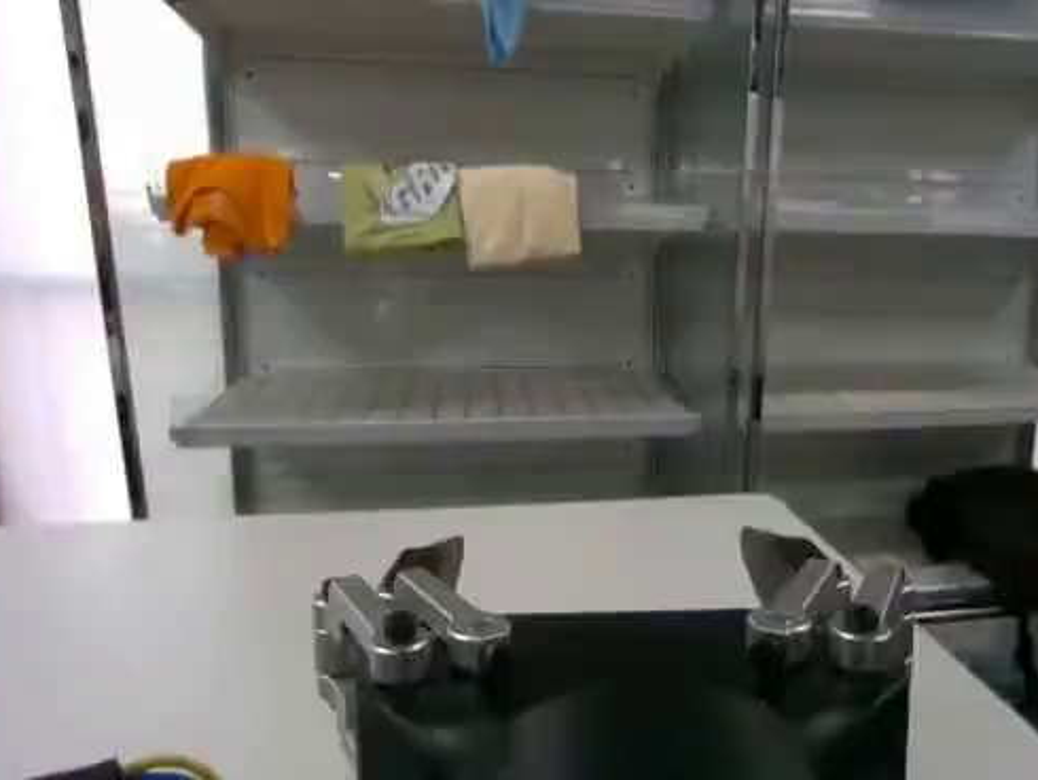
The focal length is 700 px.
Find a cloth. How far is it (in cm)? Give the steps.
Location: (231, 191)
Edge pixels: (170, 207), (293, 207)
Size in pixels = 293 − 170 = 123 px
Actual size ≈ 18.3 cm
Depth = focal length × actual size / size in pixels = 700 × 18.3 / 123 = 104.1 cm
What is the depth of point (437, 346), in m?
1.557
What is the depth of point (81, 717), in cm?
38.7
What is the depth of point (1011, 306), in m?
1.742
